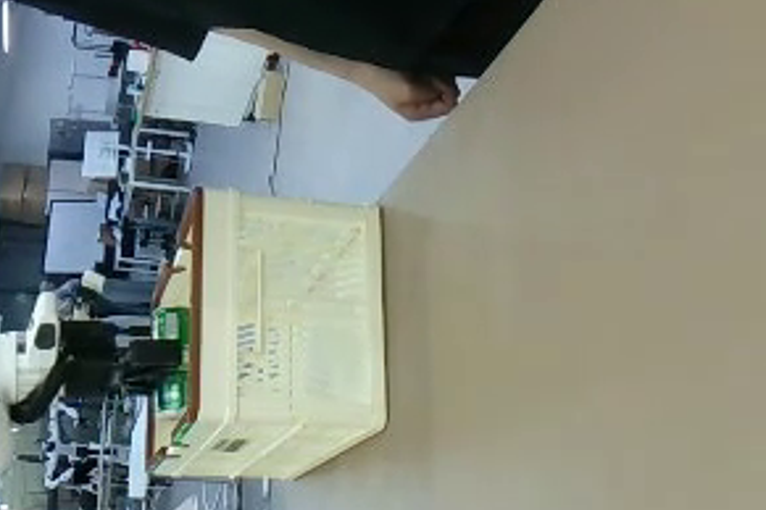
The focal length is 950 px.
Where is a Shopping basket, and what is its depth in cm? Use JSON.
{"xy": [280, 332], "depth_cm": 96.2}
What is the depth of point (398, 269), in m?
0.969
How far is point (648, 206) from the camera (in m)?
0.545
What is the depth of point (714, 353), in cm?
47.6
